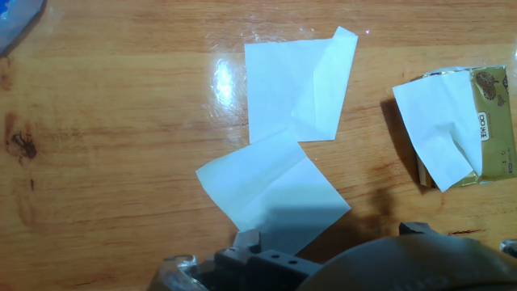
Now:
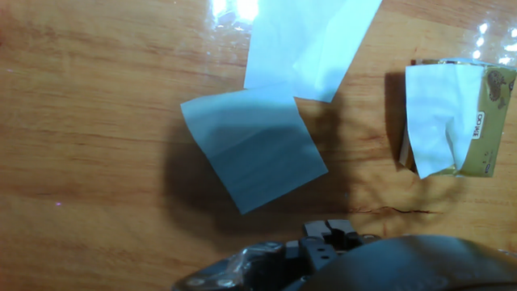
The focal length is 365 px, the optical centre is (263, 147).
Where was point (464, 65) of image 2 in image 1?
[449, 74]
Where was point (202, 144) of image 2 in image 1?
[220, 204]
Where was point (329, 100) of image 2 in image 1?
[333, 138]
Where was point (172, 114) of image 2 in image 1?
[190, 182]
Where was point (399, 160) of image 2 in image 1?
[420, 182]
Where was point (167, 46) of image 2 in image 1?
[176, 122]
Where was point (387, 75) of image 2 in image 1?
[382, 103]
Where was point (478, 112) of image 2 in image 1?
[479, 113]
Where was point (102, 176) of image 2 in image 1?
[134, 256]
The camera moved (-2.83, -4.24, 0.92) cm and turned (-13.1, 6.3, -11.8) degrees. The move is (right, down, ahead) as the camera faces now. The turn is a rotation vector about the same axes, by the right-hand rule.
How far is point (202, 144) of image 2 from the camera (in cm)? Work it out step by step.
In image 1: (220, 204)
Lens distortion: small
Corrected for the turn = (220, 204) rotated by (13.1, -6.3, 11.8) degrees = (177, 107)
Disparity in y = 107 − 144 = -37 px
Pixels from centre = 107 − 147 = -40 px
Depth = (focal length × move down − pixels from centre × move ahead) ÷ disparity = (365 × (-4.24) − (-40) × 0.92) ÷ (-37) = (-1547.6 − (-36.8)) ÷ (-37) = -1510.8 ÷ (-37) = 40.8 cm
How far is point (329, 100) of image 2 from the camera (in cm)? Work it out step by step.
In image 1: (333, 138)
Lens distortion: small
Corrected for the turn = (333, 138) rotated by (13.1, -6.3, 11.8) degrees = (303, 65)
Disparity in y = 65 − 100 = -35 px
Pixels from centre = 65 − 147 = -82 px
Depth = (focal length × move down − pixels from centre × move ahead) ÷ disparity = (365 × (-4.24) − (-82) × 0.92) ÷ (-35) = (-1547.6 − (-75.44)) ÷ (-35) = -1472.16 ÷ (-35) = 42.1 cm
